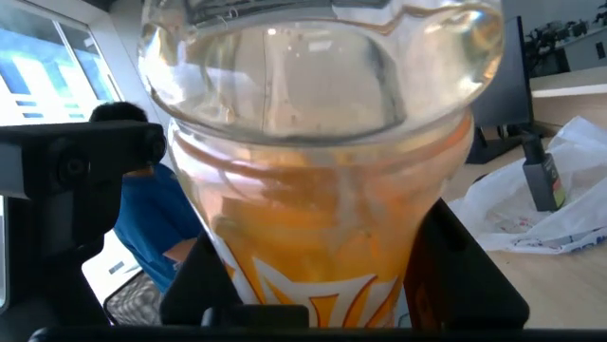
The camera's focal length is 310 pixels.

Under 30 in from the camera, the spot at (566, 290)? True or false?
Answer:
True
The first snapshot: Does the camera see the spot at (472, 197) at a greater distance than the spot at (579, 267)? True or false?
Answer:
True
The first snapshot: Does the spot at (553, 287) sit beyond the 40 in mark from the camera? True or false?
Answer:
False
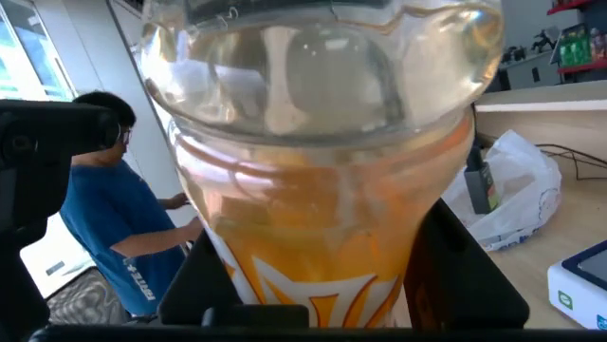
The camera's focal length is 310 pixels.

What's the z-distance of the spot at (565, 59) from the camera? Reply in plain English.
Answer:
Measured from the camera, the spot at (565, 59) is 75.5 in away.
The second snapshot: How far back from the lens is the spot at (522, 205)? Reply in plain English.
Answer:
The depth at the spot at (522, 205) is 21.8 in.
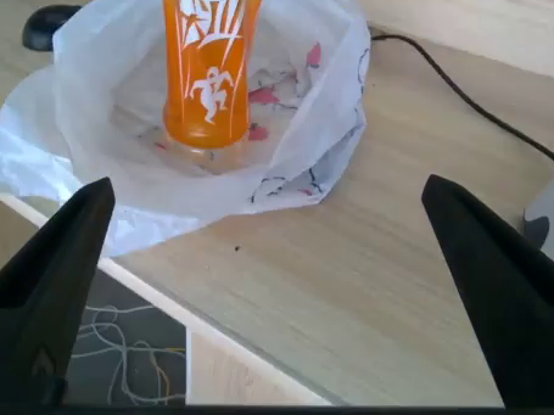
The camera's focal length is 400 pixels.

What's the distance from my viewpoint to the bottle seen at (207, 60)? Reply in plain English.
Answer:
The depth of the bottle seen at (207, 60) is 9.9 in.
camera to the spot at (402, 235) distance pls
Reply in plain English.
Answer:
The estimated depth of the spot at (402, 235) from the camera is 12.5 in.
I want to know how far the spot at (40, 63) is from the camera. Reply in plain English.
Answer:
The depth of the spot at (40, 63) is 16.9 in.
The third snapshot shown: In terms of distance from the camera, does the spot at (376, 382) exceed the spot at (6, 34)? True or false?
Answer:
False
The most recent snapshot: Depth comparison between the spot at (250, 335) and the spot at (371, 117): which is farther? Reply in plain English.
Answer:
Of the spot at (250, 335) and the spot at (371, 117), the one sitting further away is the spot at (371, 117).
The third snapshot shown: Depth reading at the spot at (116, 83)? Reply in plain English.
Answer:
From the lens, the spot at (116, 83) is about 13.3 in away.
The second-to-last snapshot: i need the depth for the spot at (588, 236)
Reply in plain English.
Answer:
The estimated depth of the spot at (588, 236) from the camera is 19.4 in.
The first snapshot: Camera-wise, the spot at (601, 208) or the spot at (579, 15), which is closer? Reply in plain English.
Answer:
Of the spot at (601, 208) and the spot at (579, 15), the camera is closer to the spot at (601, 208).
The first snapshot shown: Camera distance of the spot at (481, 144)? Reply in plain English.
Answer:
The z-distance from the camera to the spot at (481, 144) is 44.2 in.
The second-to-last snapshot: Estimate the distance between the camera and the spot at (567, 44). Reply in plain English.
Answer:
From the lens, the spot at (567, 44) is about 74.6 in away.
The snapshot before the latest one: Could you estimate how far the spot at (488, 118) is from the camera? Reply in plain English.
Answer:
The z-distance from the camera to the spot at (488, 118) is 41.7 in.
